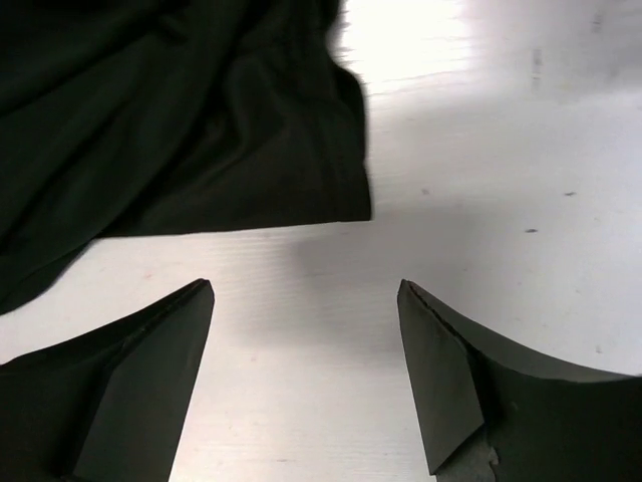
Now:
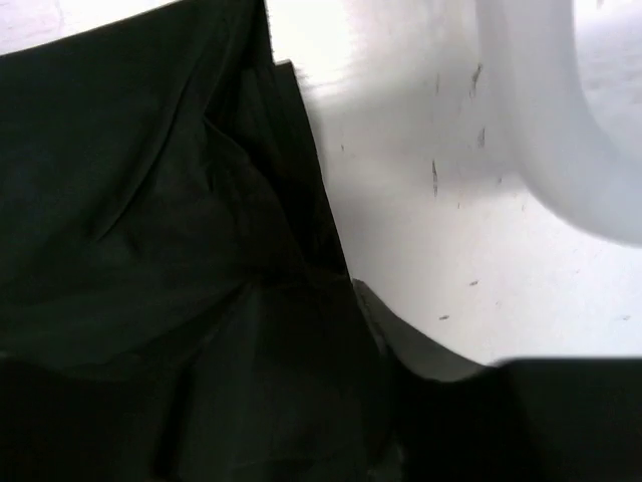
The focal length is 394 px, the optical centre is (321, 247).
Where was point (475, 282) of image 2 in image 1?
[572, 194]
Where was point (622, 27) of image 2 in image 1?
out of view
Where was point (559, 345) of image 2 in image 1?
out of view
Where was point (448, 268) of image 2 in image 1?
[542, 175]
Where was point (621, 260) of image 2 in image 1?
out of view
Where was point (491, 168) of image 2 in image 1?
[605, 59]
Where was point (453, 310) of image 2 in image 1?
[543, 224]
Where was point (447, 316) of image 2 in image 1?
[536, 230]
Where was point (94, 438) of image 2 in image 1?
on the gripper
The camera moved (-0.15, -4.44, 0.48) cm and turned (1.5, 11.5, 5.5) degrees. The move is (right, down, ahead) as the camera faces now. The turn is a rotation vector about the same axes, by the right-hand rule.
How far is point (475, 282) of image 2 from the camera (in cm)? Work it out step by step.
Same point in image 1: (572, 194)
Lens distortion: small
Corrected for the turn = (572, 194) rotated by (-1.5, -11.5, -5.5) degrees = (467, 191)
Shift in y = 191 − 282 = -91 px
Pixels from centre = 191 − 247 = -56 px
Depth = (focal length × move down − pixels from centre × move ahead) ÷ shift = (394 × (-4.44) − (-56) × 0.48) ÷ (-91) = (-1749.36 − (-26.88)) ÷ (-91) = -1722.48 ÷ (-91) = 18.9 cm
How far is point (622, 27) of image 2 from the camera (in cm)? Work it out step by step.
Same point in image 1: out of view, so can't triangulate
Depth by eye ≈ 15.0 cm
